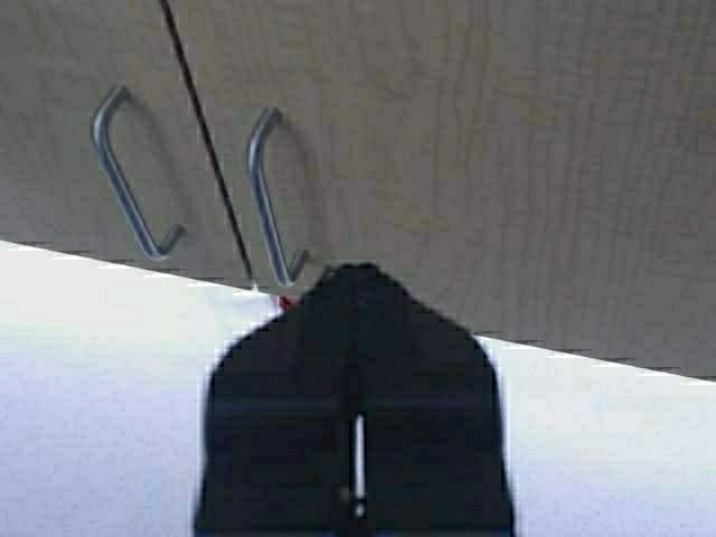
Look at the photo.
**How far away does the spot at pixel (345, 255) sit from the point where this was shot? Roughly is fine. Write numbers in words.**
Four hundred thirty-one millimetres

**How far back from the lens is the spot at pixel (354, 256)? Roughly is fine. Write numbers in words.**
Four hundred twenty-nine millimetres

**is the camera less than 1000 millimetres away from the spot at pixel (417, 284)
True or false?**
True

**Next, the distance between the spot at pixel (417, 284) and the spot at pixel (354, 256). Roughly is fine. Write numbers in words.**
Forty-two millimetres

